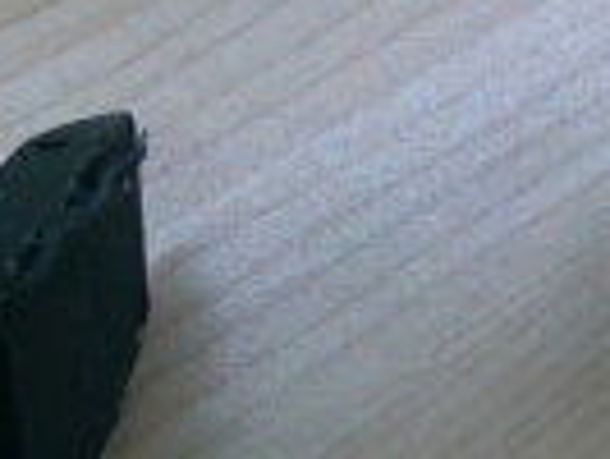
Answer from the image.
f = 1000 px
What depth would a depth sensor at the camera report for the spot at (194, 6)? (in centimeters)
=> 12.6
From this vantage point, how far off is the spot at (571, 222)? (in centimeters)
=> 11.2
Looking at this photo, what's the depth of the spot at (300, 20)? (in centimeters)
=> 12.4
If I'm looking through this camera, how far away is the spot at (268, 254)? (in centimeters)
=> 11.2
From where this photo was taken, how far away is the spot at (332, 126)? (in centimeters)
=> 11.8
Say how far the spot at (300, 20) is from the spot at (268, 254). (in centimeters)
=> 3.2
